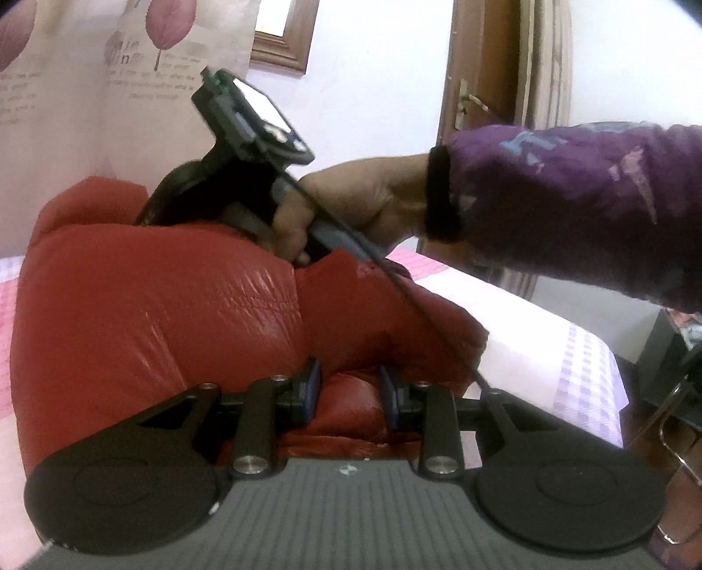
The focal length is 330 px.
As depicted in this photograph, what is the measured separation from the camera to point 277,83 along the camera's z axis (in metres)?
0.51

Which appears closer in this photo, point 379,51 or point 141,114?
point 141,114

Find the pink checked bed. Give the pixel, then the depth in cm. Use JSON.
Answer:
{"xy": [527, 342], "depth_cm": 32.6}

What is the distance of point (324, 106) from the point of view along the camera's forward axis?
0.60 metres

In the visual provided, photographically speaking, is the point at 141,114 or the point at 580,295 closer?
the point at 141,114

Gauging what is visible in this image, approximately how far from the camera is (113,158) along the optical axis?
0.36 meters

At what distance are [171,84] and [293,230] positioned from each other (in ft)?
1.32

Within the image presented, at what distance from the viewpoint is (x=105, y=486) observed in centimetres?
4.2

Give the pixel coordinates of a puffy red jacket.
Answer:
(154, 307)

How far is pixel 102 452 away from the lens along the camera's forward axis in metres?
0.05

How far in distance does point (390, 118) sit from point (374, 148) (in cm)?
9.7

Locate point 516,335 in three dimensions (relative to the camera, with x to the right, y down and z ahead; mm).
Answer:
(190, 46, 342)

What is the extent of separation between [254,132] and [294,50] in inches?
19.53

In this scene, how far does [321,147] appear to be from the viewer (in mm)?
637

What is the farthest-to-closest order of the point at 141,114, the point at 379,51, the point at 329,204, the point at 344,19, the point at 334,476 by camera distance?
the point at 379,51
the point at 344,19
the point at 141,114
the point at 329,204
the point at 334,476

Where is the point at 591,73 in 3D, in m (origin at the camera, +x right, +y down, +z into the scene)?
(1.243, -1.145, 1.052)

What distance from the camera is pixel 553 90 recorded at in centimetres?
103.2

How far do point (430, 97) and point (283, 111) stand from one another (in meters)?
0.48

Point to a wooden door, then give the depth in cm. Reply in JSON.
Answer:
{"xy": [483, 88], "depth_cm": 94.9}

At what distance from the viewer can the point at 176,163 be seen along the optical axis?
441mm
